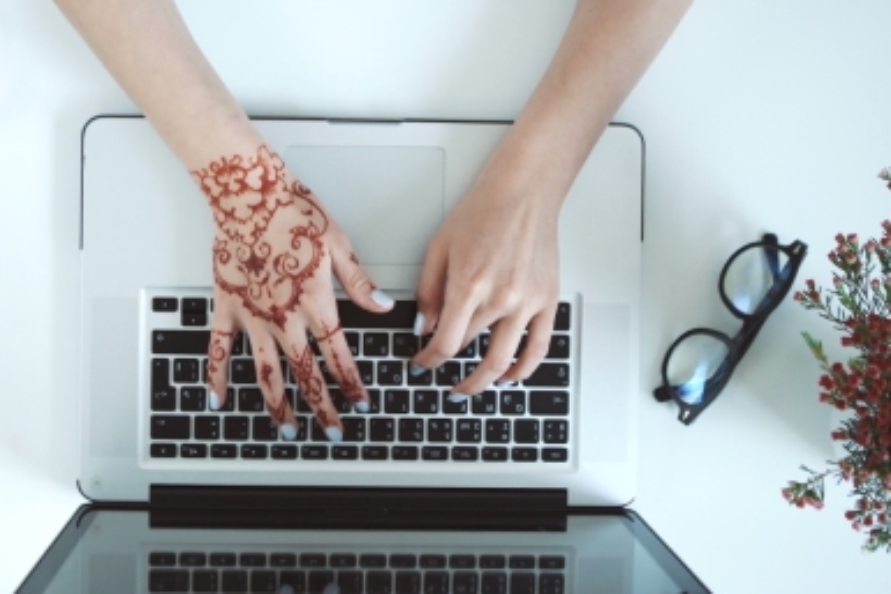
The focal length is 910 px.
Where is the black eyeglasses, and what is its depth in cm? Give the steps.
Position in the image: (718, 350)
Opposite edges: (679, 419), (794, 241)
Size in the image = sqrt((794 - 679)**2 + (419 - 241)**2) = 212 px
Real size ~ 14.3 cm
Distance from the camera = focal length * real size / size in the image = 910 * 14.3 / 212 = 61.4 cm
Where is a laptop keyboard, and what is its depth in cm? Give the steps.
Position in the image: (385, 380)
Opposite edges: (149, 389), (570, 407)
Size in the image = sqrt((570 - 149)**2 + (407 - 389)**2) = 421 px
Real size ~ 27.4 cm
Distance from the camera = focal length * real size / size in the image = 910 * 27.4 / 421 = 59.2 cm
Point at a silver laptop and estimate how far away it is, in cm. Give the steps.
Position in the image: (389, 246)
Opposite edges: (84, 310), (635, 343)
Size in the image = sqrt((635 - 84)**2 + (343 - 310)**2) = 552 px
Real size ~ 35.9 cm
Distance from the camera = focal length * real size / size in the image = 910 * 35.9 / 552 = 59.2 cm
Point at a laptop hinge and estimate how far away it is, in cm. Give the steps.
Position in the image: (357, 507)
Opposite edges: (153, 507), (565, 511)
Size in the image = sqrt((565 - 153)**2 + (511 - 507)**2) = 412 px
Real size ~ 26.5 cm
Distance from the camera = focal length * real size / size in the image = 910 * 26.5 / 412 = 58.5 cm
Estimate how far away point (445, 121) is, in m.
0.598
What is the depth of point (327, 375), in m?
0.588
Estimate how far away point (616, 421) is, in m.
0.595
